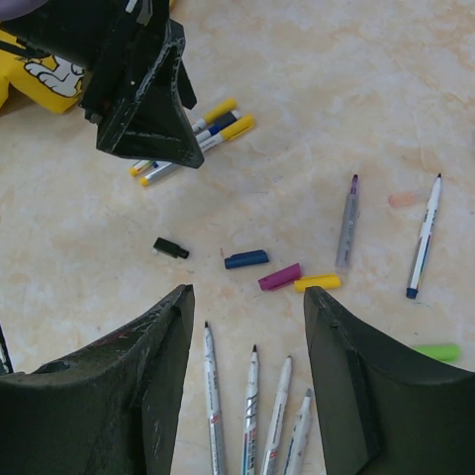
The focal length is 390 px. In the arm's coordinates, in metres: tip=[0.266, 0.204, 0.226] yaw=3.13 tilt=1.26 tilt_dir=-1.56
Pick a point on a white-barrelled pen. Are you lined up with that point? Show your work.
White-barrelled pen: pixel (270, 459)
Spot straight below the gripper: (264, 353)
Error right in the image ≈ 0.006 m
Error up in the image ≈ -0.084 m
Image right, in the arm's axes = (cos(yaw), sin(yaw)) = (cos(3.13), sin(3.13)) = (-1.000, 0.012)
Image up, in the arm's axes = (-sin(yaw), cos(yaw)) = (-0.012, -1.000)
Move = error right * image right + error up * image up = 0.006 * (-1.000, 0.012) + (-0.084) * (-0.012, -1.000) = (-0.005, 0.084) m
New position = tip + move = (0.266, 0.204) + (-0.005, 0.084) = (0.261, 0.288) m
Length of the move = sqrt((-0.005)^2 + 0.084^2) = 0.084 m
Lined up (within 0.02 m)? 0.084 >= 0.02, so no
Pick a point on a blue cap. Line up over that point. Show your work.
Blue cap: pixel (252, 257)
Spot straight below the gripper: (264, 353)
Error right in the image ≈ -0.010 m
Error up in the image ≈ 0.086 m
Image right, in the arm's axes = (cos(yaw), sin(yaw)) = (cos(3.13), sin(3.13)) = (-1.000, 0.012)
Image up, in the arm's axes = (-sin(yaw), cos(yaw)) = (-0.012, -1.000)
Move = error right * image right + error up * image up = -0.010 * (-1.000, 0.012) + 0.086 * (-0.012, -1.000) = (0.009, -0.086) m
New position = tip + move = (0.266, 0.204) + (0.009, -0.086) = (0.275, 0.118) m
Length of the move = sqrt(0.009^2 + (-0.086)^2) = 0.086 m
Lined up already (within 0.02 m)? 0.086 >= 0.02, so no
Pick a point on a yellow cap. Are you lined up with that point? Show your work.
Yellow cap: pixel (224, 108)
Spot straight below the gripper: (264, 353)
Error right in the image ≈ -0.045 m
Error up in the image ≈ 0.261 m
Image right, in the arm's axes = (cos(yaw), sin(yaw)) = (cos(3.13), sin(3.13)) = (-1.000, 0.012)
Image up, in the arm's axes = (-sin(yaw), cos(yaw)) = (-0.012, -1.000)
Move = error right * image right + error up * image up = -0.045 * (-1.000, 0.012) + 0.261 * (-0.012, -1.000) = (0.042, -0.262) m
New position = tip + move = (0.266, 0.204) + (0.042, -0.262) = (0.308, -0.058) m
Length of the move = sqrt(0.042^2 + (-0.262)^2) = 0.265 m
Lined up (within 0.02 m)? 0.265 >= 0.02, so no
